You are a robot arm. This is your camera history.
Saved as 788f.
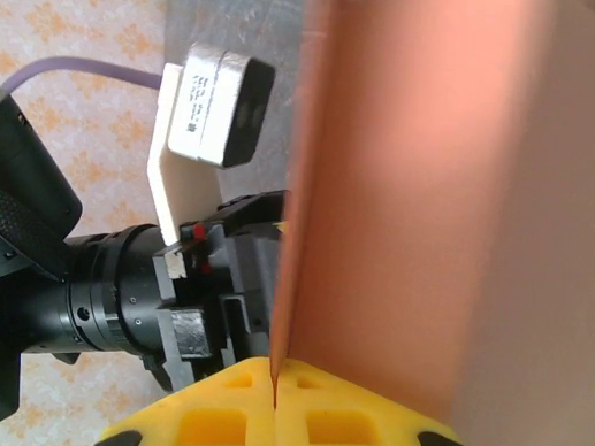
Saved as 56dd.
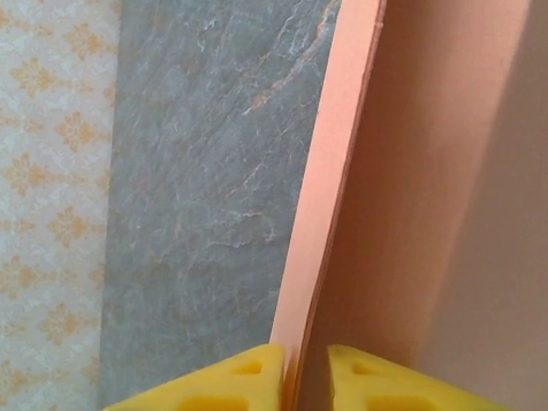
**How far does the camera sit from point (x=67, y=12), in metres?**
0.698 m

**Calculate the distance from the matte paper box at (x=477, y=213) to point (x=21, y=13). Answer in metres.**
0.758 m

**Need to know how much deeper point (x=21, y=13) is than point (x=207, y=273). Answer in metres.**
0.282 m

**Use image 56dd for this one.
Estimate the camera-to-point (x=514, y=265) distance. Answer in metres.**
0.101 m

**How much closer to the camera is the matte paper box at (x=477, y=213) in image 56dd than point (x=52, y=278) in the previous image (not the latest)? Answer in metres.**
0.107 m

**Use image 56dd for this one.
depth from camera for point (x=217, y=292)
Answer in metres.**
0.368 m

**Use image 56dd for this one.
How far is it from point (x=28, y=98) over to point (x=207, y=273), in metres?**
0.461 m

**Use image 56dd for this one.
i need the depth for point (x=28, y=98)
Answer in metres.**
0.665 m

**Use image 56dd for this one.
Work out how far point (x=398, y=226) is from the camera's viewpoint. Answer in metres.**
0.088 m

